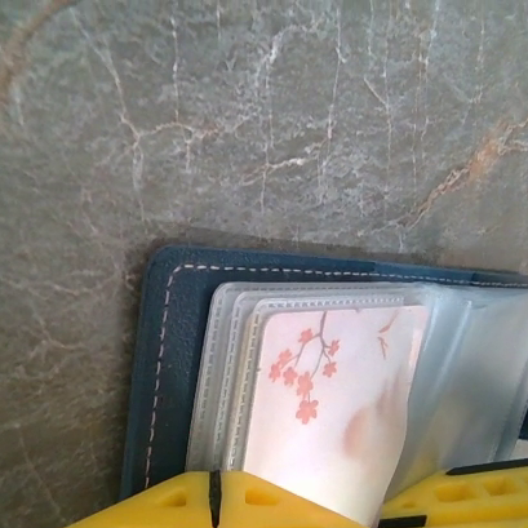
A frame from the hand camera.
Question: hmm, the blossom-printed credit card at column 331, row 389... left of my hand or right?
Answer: From what I can see, right.

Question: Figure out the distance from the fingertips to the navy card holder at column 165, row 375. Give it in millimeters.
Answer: 26 mm from the fingertips.

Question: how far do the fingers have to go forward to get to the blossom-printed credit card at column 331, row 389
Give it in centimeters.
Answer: I'd say 2 cm.

